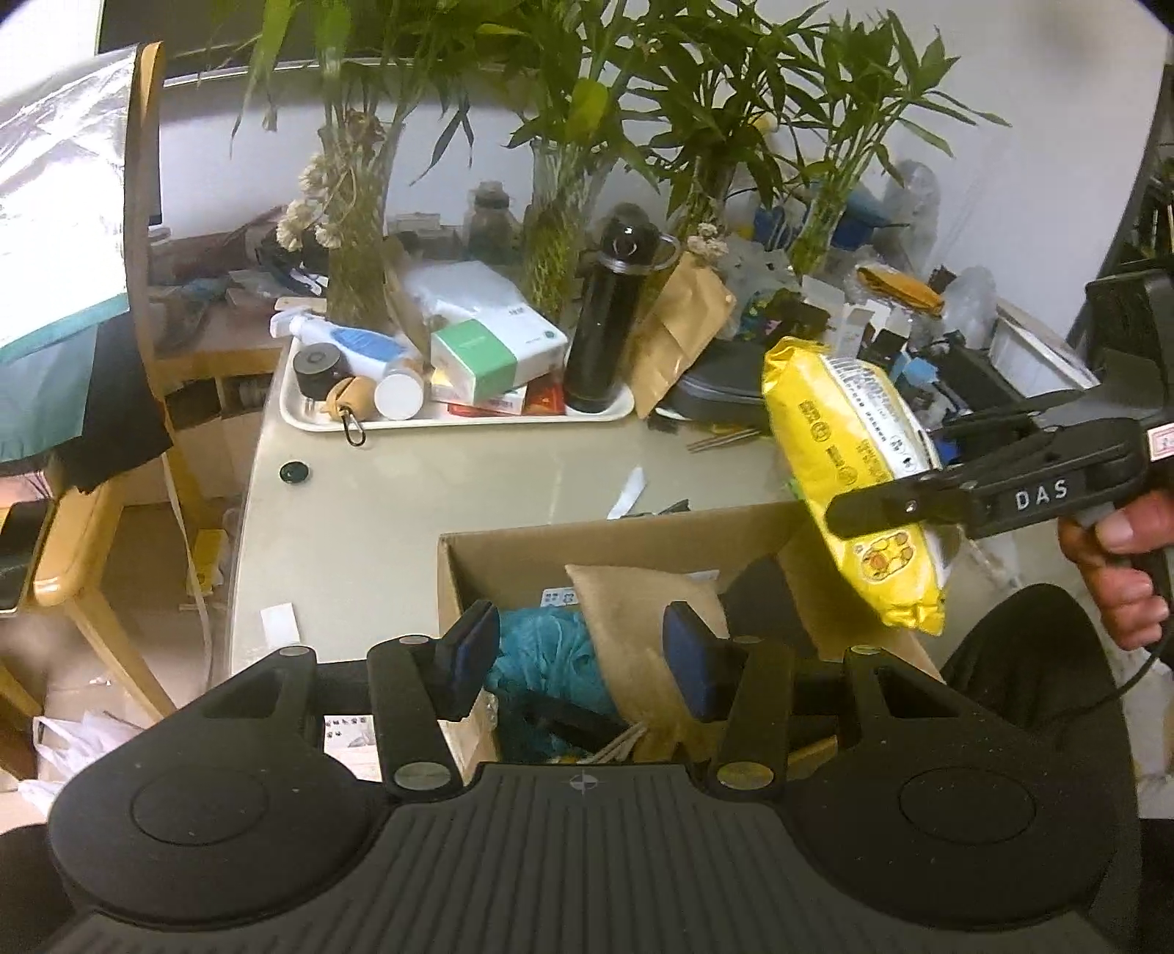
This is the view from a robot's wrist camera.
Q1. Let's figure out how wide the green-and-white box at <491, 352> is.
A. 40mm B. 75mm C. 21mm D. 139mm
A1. D.

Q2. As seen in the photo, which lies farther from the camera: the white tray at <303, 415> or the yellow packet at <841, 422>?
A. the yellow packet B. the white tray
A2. B.

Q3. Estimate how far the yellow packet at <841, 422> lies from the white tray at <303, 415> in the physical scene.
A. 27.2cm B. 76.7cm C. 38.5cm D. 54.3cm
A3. D.

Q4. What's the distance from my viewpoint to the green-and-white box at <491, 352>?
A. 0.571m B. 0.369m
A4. A.

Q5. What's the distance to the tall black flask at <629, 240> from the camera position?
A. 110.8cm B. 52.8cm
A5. B.

